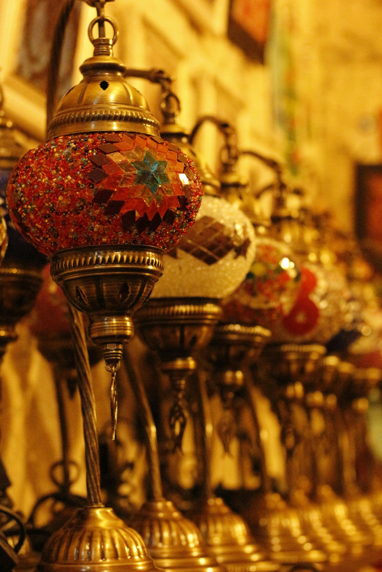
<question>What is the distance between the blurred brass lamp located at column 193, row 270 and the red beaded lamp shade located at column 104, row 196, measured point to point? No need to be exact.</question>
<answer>Taking depth into account, the blurred brass lamp located at column 193, row 270 and the red beaded lamp shade located at column 104, row 196 are 7 inches apart.</answer>
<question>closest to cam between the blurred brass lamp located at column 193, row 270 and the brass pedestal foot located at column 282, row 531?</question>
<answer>Of the blurred brass lamp located at column 193, row 270 and the brass pedestal foot located at column 282, row 531, the one in front from the camera's view is the blurred brass lamp.</answer>
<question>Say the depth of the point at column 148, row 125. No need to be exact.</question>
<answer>The distance from the camera to the point at column 148, row 125 comes out to 37 inches.</answer>
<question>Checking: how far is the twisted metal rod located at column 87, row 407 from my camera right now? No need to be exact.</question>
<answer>The twisted metal rod located at column 87, row 407 is at a depth of 39 inches.</answer>
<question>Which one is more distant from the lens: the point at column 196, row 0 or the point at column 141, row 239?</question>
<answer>Between the point at column 196, row 0 and the point at column 141, row 239, the greater distance from the camera belongs to the point at column 196, row 0.</answer>
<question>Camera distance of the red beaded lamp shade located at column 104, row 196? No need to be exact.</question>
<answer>The red beaded lamp shade located at column 104, row 196 has a depth from the camera of 34 inches.</answer>
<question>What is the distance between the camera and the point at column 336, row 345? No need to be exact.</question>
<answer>The point at column 336, row 345 sits 58 inches from the camera.</answer>
